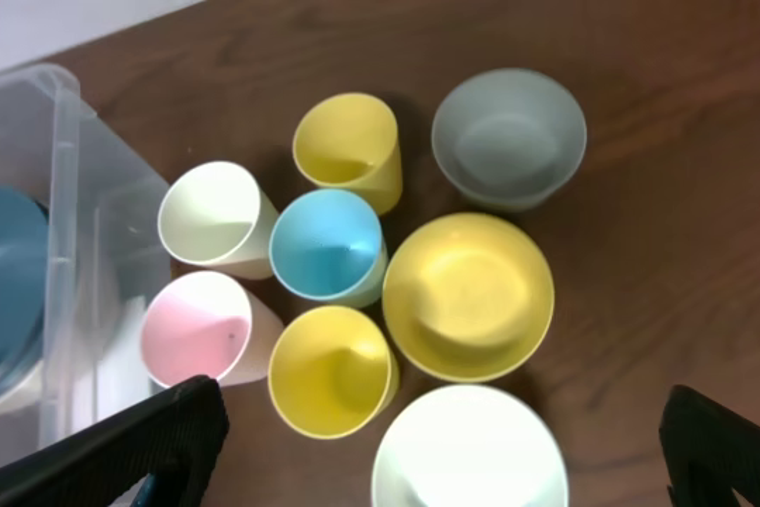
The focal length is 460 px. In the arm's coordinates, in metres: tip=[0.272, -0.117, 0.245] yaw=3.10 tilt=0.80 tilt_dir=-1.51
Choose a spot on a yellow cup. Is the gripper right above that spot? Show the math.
Yellow cup: pixel (345, 138)
Spot straight below the gripper: (473, 424)
Gap right in the picture ≈ -0.098 m
Gap up in the picture ≈ 0.215 m
Picture right, in the arm's axes = (cos(yaw), sin(yaw)) = (cos(3.10), sin(3.10)) = (-0.999, 0.042)
Picture up, in the arm's axes = (-sin(yaw), cos(yaw)) = (-0.042, -0.999)
Move = gap right × picture right + gap up × picture up = -0.098 × (-0.999, 0.042) + 0.215 × (-0.042, -0.999) = (0.089, -0.219) m
New position = tip + move = (0.272, -0.117) + (0.089, -0.219) = (0.361, -0.336) m
Length of the move = √(0.089² + (-0.219)²) = 0.236 m
Lined up (within 0.02 m)? 0.236 ≥ 0.02, so no
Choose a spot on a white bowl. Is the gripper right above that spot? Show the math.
White bowl: pixel (470, 455)
Spot straight below the gripper: (473, 424)
Gap right in the picture ≈ -0.003 m
Gap up in the picture ≈ -0.021 m
Picture right, in the arm's axes = (cos(yaw), sin(yaw)) = (cos(3.10), sin(3.10)) = (-0.999, 0.042)
Picture up, in the arm's axes = (-sin(yaw), cos(yaw)) = (-0.042, -0.999)
Move = gap right × picture right + gap up × picture up = -0.003 × (-0.999, 0.042) + (-0.021) × (-0.042, -0.999) = (0.004, 0.021) m
New position = tip + move = (0.272, -0.117) + (0.004, 0.021) = (0.276, -0.096) m
Length of the move = √(0.004² + 0.021²) = 0.021 m
Lined up (within 0.02 m)? 0.021 ≥ 0.02, so no
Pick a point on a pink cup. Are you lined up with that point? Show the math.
Pink cup: pixel (213, 330)
Spot straight below the gripper: (473, 424)
Gap right in the picture ≈ -0.199 m
Gap up in the picture ≈ 0.066 m
Picture right, in the arm's axes = (cos(yaw), sin(yaw)) = (cos(3.10), sin(3.10)) = (-0.999, 0.042)
Picture up, in the arm's axes = (-sin(yaw), cos(yaw)) = (-0.042, -0.999)
Move = gap right × picture right + gap up × picture up = -0.199 × (-0.999, 0.042) + 0.066 × (-0.042, -0.999) = (0.196, -0.074) m
New position = tip + move = (0.272, -0.117) + (0.196, -0.074) = (0.468, -0.191) m
Length of the move = √(0.196² + (-0.074)²) = 0.210 m
Lined up (within 0.02 m)? 0.210 ≥ 0.02, so no
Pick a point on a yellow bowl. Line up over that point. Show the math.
Yellow bowl: pixel (470, 279)
Spot straight below the gripper: (473, 424)
Gap right in the picture ≈ -0.001 m
Gap up in the picture ≈ 0.109 m
Picture right, in the arm's axes = (cos(yaw), sin(yaw)) = (cos(3.10), sin(3.10)) = (-0.999, 0.042)
Picture up, in the arm's axes = (-sin(yaw), cos(yaw)) = (-0.042, -0.999)
Move = gap right × picture right + gap up × picture up = -0.001 × (-0.999, 0.042) + 0.109 × (-0.042, -0.999) = (-0.004, -0.109) m
New position = tip + move = (0.272, -0.117) + (-0.004, -0.109) = (0.268, -0.226) m
Length of the move = √((-0.004)² + (-0.109)²) = 0.109 m
Lined up before the move (within 0.02 m)? 0.109 ≥ 0.02, so no
